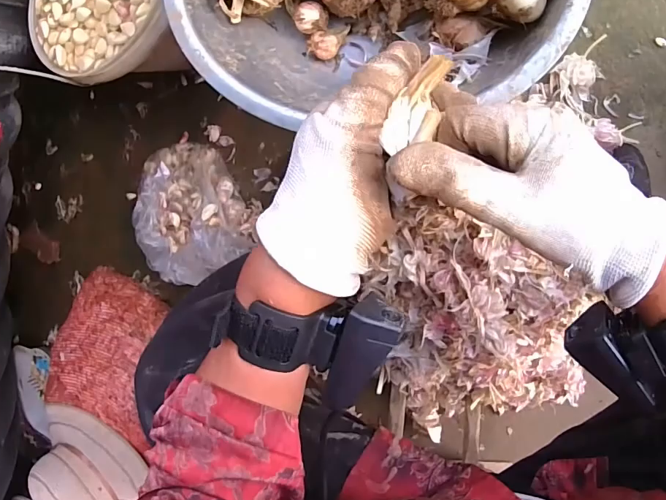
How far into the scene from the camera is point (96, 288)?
742 mm

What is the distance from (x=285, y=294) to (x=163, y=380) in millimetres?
139

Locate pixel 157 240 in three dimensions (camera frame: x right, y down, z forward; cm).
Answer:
(-31.0, -2.2, 75.1)

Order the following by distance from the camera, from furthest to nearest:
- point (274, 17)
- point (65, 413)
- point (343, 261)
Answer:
point (65, 413) > point (274, 17) > point (343, 261)

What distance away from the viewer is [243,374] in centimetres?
24.4

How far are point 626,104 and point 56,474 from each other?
3.628 ft

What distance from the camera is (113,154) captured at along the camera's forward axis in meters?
0.774

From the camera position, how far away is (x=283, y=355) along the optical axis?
23.8 centimetres

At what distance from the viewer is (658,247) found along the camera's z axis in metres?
0.168

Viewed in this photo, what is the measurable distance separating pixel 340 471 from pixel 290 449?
0.377ft

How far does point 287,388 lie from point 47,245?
2.817 feet

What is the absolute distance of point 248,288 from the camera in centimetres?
23.9

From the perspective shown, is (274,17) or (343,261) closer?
(343,261)

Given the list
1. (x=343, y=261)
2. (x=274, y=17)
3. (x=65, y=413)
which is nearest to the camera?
(x=343, y=261)

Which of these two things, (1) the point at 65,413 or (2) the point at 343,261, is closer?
(2) the point at 343,261

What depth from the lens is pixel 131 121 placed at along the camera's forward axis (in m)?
0.744

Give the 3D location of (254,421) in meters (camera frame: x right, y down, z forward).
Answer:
(-0.047, 0.098, 0.245)

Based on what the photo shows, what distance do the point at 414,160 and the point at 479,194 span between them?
0.032 meters

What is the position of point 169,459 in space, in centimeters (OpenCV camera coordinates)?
(-10.4, 12.5, 24.2)

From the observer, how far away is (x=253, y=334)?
23.6 centimetres

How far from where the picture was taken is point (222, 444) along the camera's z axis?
0.242 m

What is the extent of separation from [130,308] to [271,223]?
0.596 meters
